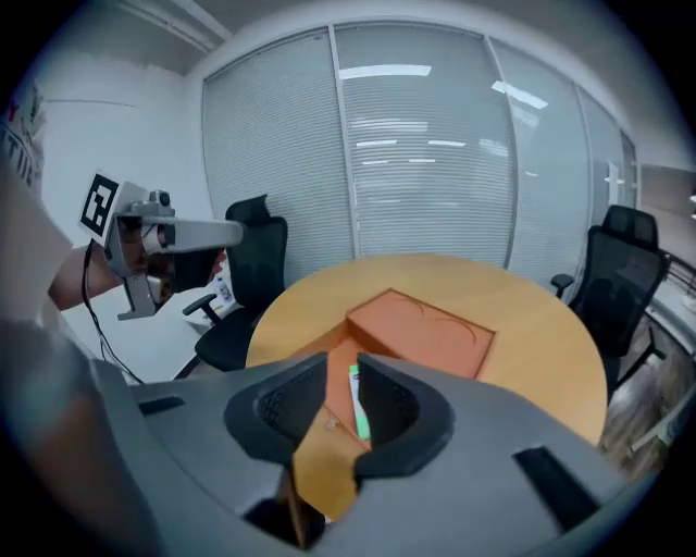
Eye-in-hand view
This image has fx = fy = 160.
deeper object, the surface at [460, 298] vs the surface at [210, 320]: the surface at [210, 320]
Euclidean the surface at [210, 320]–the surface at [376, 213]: 52.8 inches
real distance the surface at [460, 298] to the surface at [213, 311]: 51.2 inches
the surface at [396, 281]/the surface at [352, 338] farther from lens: the surface at [396, 281]
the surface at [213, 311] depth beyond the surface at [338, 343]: 21.8 inches
